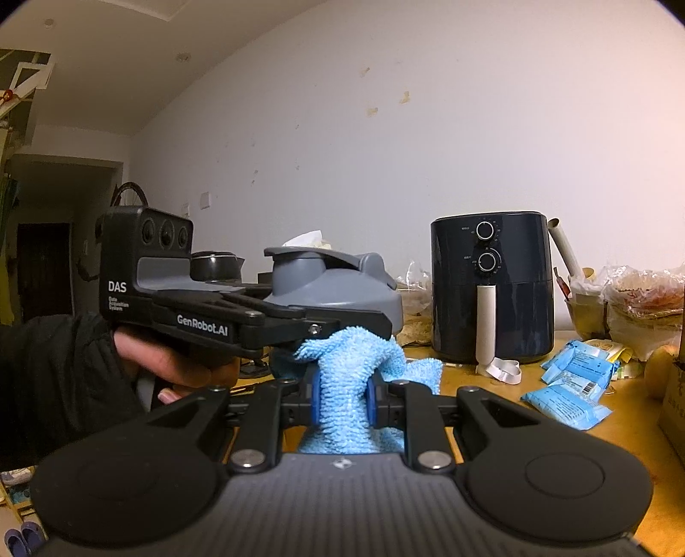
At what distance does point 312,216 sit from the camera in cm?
127.6

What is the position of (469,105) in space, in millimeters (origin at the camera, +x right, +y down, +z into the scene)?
(446, -637, 900)

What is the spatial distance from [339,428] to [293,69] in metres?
1.638

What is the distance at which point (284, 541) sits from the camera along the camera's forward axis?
0.120ft

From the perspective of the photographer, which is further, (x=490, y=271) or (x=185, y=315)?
(x=490, y=271)

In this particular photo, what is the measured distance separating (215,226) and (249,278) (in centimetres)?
40.4

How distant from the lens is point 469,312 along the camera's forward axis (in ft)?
1.814

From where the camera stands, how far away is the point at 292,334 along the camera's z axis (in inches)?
5.60

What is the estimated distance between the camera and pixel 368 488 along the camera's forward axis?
0.050 metres

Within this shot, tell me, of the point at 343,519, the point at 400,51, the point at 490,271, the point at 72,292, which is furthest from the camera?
the point at 72,292

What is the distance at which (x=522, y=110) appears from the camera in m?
0.807

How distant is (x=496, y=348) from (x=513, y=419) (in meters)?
0.510

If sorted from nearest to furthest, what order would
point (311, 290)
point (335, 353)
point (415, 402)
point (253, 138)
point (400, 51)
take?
point (415, 402) < point (335, 353) < point (311, 290) < point (400, 51) < point (253, 138)

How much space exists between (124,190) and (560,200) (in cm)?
279.9

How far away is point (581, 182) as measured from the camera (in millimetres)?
744

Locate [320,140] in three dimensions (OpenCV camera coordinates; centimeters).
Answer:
(-8.6, -62.5, 122.5)

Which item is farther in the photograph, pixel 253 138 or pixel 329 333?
pixel 253 138

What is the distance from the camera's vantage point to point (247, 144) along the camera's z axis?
1.447 meters

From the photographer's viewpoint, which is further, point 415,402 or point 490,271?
point 490,271

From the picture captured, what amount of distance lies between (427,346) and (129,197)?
257.9 centimetres

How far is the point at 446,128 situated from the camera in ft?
3.141

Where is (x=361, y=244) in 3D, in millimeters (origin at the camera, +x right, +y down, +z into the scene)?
(78, -170, 1171)

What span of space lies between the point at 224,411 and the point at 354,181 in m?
1.172
